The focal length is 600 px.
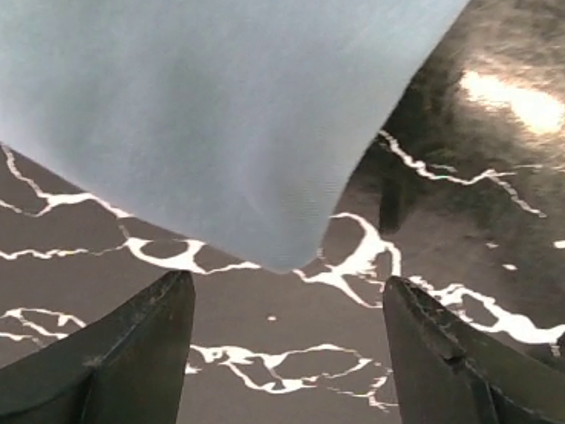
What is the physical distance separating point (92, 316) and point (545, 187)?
139 mm

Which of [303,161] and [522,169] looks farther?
[522,169]

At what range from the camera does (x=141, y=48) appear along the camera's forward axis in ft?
0.366

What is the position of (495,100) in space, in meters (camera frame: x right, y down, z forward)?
(0.050, -0.026, 0.140)

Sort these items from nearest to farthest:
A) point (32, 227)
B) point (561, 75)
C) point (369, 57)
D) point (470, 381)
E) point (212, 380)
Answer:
point (470, 381) < point (369, 57) < point (561, 75) < point (32, 227) < point (212, 380)

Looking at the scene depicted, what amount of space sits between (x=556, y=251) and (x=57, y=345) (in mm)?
127

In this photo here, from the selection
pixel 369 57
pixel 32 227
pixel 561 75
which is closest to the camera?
pixel 369 57

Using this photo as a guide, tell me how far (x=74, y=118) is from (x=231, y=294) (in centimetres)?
7.8

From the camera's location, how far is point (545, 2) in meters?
0.127

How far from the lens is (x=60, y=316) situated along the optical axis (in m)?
0.191

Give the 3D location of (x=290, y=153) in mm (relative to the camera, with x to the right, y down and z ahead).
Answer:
(2, -11, 118)

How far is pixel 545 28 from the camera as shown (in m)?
0.130

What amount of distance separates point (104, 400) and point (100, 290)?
10.2 centimetres

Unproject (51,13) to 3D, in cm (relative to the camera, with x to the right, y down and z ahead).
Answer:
(-4.2, -3.6, 11.0)

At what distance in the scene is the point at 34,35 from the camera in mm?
112

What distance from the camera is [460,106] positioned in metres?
0.141

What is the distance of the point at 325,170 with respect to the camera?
0.402 feet

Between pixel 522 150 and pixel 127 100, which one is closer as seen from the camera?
pixel 127 100

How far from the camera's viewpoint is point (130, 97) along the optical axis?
0.115m

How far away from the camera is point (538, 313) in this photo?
0.559 feet

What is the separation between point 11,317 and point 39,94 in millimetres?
103

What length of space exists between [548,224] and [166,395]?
105 mm

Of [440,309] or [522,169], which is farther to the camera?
[522,169]
